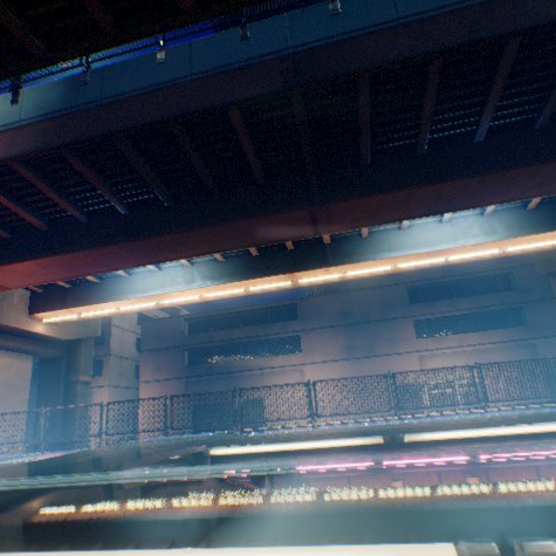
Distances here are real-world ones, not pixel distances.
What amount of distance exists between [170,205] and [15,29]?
257 inches

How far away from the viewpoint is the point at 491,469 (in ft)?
31.5

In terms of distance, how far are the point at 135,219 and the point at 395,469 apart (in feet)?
39.1

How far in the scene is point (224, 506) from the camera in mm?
1123

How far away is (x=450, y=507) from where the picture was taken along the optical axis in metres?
1.00

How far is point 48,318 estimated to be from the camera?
69.8 ft

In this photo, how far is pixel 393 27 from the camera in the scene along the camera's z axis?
32.7ft

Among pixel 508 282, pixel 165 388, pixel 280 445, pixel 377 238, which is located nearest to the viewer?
pixel 280 445

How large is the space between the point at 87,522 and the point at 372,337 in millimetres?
31904

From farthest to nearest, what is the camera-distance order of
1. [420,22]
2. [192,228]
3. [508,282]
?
[508,282]
[192,228]
[420,22]

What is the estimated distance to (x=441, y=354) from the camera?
30.3 meters

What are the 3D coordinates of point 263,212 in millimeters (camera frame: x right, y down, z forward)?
(-483, -2183, 12995)

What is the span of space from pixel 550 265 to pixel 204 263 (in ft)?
58.9

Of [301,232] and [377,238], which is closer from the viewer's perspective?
[301,232]

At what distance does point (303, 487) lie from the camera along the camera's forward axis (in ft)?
34.1

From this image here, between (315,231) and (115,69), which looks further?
(315,231)

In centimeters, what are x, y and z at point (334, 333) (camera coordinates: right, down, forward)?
(490, 492, 3248)

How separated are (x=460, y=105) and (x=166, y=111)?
27.7 ft

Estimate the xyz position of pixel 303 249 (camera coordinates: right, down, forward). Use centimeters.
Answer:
(123, -128, 1819)

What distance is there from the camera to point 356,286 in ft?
110

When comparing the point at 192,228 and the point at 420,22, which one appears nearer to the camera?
the point at 420,22

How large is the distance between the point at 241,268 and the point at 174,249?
455 centimetres

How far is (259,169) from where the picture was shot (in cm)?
1262
